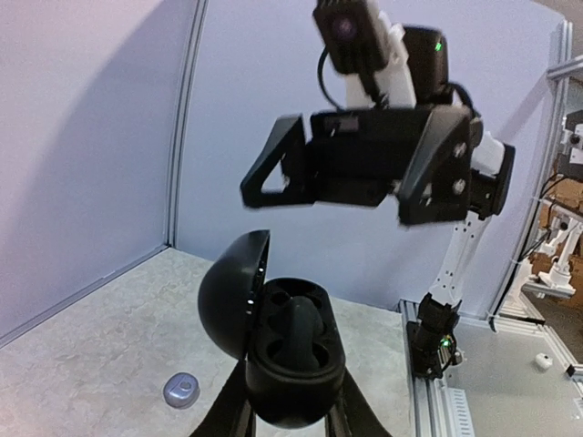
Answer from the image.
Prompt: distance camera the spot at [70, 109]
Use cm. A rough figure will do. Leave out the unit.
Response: 49

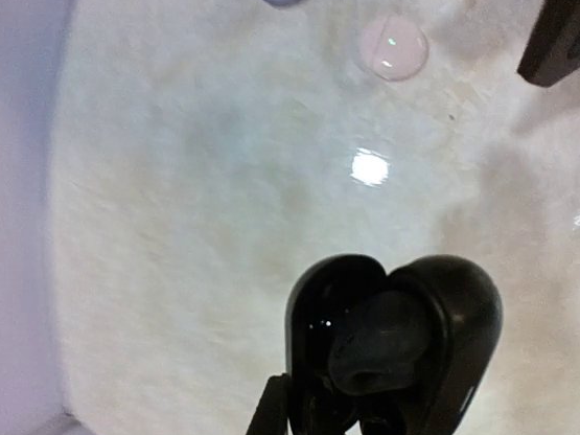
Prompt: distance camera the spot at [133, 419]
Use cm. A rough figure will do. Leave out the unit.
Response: 42

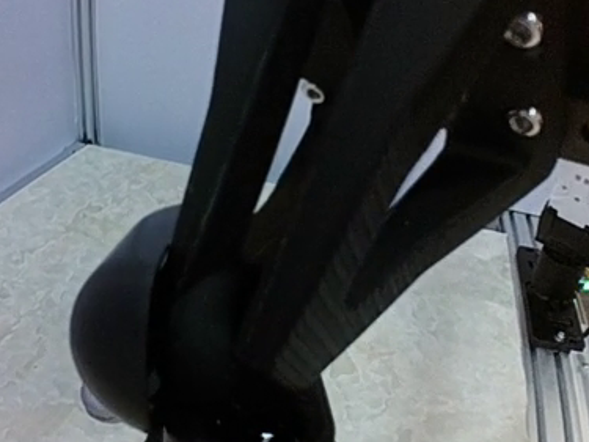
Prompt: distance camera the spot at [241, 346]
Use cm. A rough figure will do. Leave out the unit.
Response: 7

